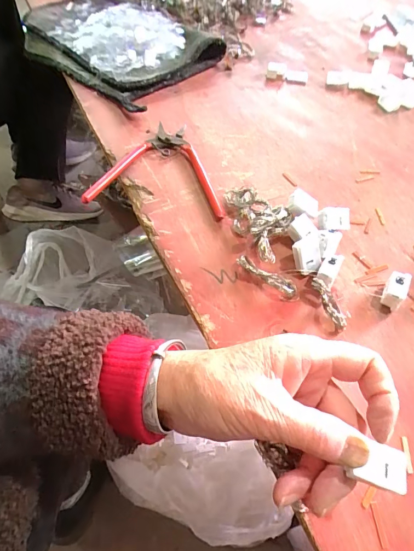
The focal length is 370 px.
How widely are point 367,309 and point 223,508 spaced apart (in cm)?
41.1

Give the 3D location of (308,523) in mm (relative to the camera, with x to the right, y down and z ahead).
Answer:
(58, 144, 213)

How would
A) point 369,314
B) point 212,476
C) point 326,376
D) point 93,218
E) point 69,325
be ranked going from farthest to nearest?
1. point 93,218
2. point 212,476
3. point 369,314
4. point 69,325
5. point 326,376

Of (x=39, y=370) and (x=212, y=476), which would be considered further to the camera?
(x=212, y=476)

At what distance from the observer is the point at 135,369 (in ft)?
0.69

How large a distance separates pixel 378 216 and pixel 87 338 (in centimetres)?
29.2

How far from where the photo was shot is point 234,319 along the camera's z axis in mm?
290

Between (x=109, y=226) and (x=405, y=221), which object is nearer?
(x=405, y=221)

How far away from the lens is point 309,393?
0.21 m

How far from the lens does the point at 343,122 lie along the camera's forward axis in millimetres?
459

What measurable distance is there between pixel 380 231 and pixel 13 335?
1.051 ft

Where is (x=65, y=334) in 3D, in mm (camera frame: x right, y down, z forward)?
(-88, 37, 230)

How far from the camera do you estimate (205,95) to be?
0.49 m

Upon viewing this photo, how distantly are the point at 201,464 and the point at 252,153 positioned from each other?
1.618 feet

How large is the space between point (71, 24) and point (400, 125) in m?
0.53

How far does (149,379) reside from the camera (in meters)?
0.21

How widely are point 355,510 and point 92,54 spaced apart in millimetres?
586

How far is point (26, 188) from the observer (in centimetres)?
101.7

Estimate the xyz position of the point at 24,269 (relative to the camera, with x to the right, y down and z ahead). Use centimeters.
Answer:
(-25.6, -0.8, 52.0)

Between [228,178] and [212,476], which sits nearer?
[228,178]

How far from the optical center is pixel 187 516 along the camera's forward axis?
53.2cm

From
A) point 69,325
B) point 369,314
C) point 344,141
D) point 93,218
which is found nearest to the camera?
point 69,325

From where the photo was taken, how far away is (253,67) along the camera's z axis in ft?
1.78
